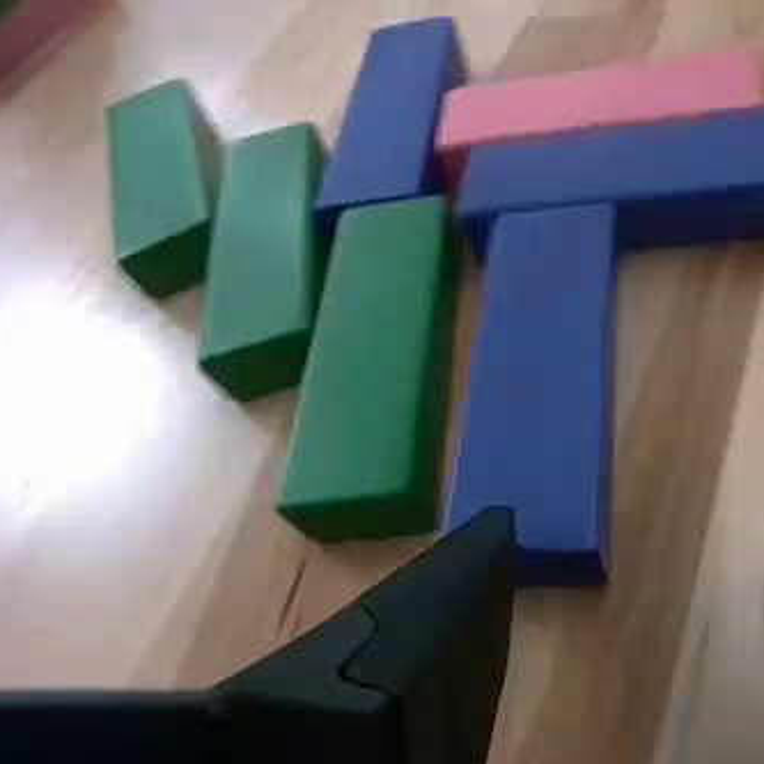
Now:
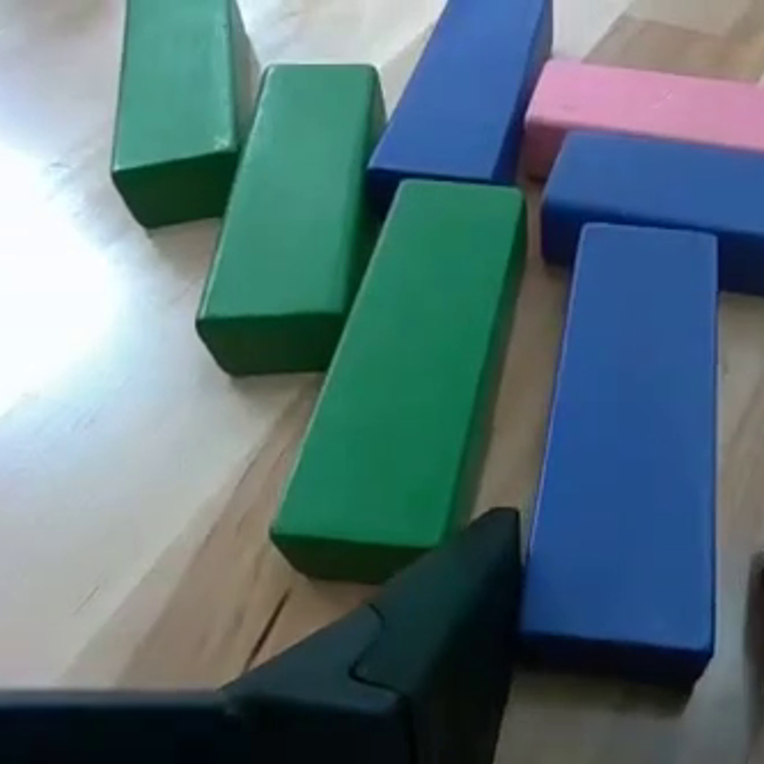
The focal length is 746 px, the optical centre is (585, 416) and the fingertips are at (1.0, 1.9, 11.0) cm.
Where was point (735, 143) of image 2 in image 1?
[623, 118]
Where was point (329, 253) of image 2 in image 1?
[293, 283]
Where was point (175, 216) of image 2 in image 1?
[175, 285]
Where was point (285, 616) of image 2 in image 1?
[306, 576]
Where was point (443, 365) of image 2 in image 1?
[393, 351]
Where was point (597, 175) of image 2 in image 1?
[502, 179]
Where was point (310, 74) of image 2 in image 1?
[262, 141]
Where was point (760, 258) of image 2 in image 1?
[655, 213]
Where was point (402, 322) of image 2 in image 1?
[356, 324]
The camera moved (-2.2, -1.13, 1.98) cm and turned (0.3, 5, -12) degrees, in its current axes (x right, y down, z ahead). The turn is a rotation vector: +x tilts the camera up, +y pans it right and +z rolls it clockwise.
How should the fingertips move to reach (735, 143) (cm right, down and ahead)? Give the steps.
Same point in image 1: (623, 118)
Lens distortion: small
Corrected for the turn = (623, 118) rotated by (-0.3, -5, 12) degrees = (619, 131)
Shift in x = 619 - 735 = -116 px
Pixels from centre = 619 - 585 = 34 px
Depth = (focal length · move right - pixels from centre · move ahead) / shift = (746 · (-2.2) - 34 · 1.98) / (-116) = (-1641.2 - 67.32) / (-116) = -1708.52 / (-116) = 14.7 cm
Right of the camera = (x - centre x) · depth / focal length = (735 - 585) · 14.7 / 746 = 3.0 cm
Down from the camera = (y - centre y) · depth / focal length = (143 - 416) · 14.7 / 746 = -5.4 cm
Offset = (right, down, depth) - fingertips = (3.0, -5.4, 14.7) - (1.0, 1.9, 11.0) = (2.0, -7.3, 3.7) cm
Between the fingers? no
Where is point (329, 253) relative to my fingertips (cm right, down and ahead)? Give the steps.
Same point in image 1: (293, 283)
Lens distortion: small
Corrected for the turn = (293, 283) rotated by (-0.3, -5, 12) degrees = (251, 215)
Shift in x = 251 - 329 = -78 px
Pixels from centre = 251 - 585 = -334 px
Depth = (focal length · move right - pixels from centre · move ahead) / shift = (746 · (-2.2) - (-334) · 1.98) / (-78) = (-1641.2 - (-661.32)) / (-78) = -979.88 / (-78) = 12.6 cm
Right of the camera = (x - centre x) · depth / focal length = (329 - 585) · 12.6 / 746 = -4.3 cm
Down from the camera = (y - centre y) · depth / focal length = (253 - 416) · 12.6 / 746 = -2.8 cm
Offset = (right, down, depth) - fingertips = (-4.3, -2.8, 12.6) - (1.0, 1.9, 11.0) = (-5.3, -4.7, 1.6) cm
Between the fingers? no
